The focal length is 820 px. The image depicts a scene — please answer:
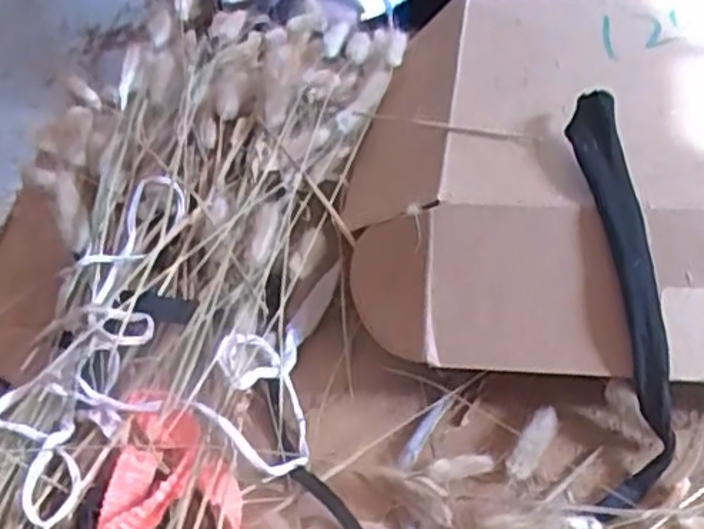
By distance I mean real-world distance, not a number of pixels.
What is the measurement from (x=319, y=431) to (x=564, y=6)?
0.313 m

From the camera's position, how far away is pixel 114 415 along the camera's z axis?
0.405 m

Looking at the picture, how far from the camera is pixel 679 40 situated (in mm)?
489

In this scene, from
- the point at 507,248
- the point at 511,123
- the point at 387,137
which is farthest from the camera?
the point at 387,137

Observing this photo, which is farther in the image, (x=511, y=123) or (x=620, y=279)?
(x=511, y=123)

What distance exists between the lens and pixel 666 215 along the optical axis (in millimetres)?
395

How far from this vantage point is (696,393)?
416 millimetres

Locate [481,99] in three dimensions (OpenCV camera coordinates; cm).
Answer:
(7.4, -9.3, 47.2)

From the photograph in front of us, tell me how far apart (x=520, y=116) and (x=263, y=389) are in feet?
0.668

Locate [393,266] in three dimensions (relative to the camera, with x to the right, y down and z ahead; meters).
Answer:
(0.022, 0.001, 0.428)

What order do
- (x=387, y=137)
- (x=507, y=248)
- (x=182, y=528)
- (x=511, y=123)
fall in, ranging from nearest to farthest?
(x=182, y=528) < (x=507, y=248) < (x=511, y=123) < (x=387, y=137)

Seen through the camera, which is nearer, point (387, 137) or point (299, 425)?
point (299, 425)

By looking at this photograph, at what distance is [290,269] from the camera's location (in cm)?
46.4

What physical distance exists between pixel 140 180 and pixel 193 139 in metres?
0.046

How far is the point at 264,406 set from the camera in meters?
0.446

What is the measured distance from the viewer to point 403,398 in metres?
0.449

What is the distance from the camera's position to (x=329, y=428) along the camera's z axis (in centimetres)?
44.2

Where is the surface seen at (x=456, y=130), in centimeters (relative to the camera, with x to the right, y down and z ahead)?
(5.7, -7.3, 45.2)

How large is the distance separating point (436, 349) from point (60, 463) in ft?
0.629

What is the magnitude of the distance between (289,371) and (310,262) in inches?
2.78

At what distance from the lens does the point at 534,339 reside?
408 mm

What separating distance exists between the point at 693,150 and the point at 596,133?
50mm

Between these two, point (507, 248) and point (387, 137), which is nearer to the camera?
point (507, 248)
